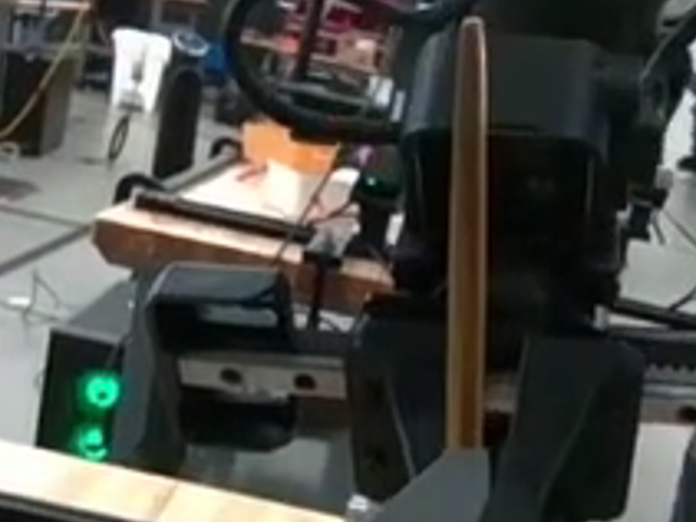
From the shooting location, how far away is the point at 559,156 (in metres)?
0.257

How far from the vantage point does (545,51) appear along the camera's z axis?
0.265m

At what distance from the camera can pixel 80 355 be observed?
2221 millimetres

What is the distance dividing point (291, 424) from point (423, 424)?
6.4 cm

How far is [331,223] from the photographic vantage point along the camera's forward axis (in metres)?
1.923

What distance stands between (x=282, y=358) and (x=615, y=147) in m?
0.106

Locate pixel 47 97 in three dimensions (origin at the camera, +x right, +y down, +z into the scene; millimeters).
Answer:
(-1484, -816, 5694)

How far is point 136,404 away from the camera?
6.924 ft

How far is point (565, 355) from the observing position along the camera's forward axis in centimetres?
25.7

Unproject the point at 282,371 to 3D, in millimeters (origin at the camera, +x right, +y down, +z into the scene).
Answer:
(-17, 30, 294)

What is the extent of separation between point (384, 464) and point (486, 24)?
12.8 centimetres

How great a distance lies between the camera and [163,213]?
1842 mm

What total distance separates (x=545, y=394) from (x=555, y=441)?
0.012 m

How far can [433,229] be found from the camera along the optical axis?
0.283m

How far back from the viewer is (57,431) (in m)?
2.245

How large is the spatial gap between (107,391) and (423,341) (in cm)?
200.8

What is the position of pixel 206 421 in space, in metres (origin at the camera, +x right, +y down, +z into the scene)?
(-0.040, 0.046, 0.315)
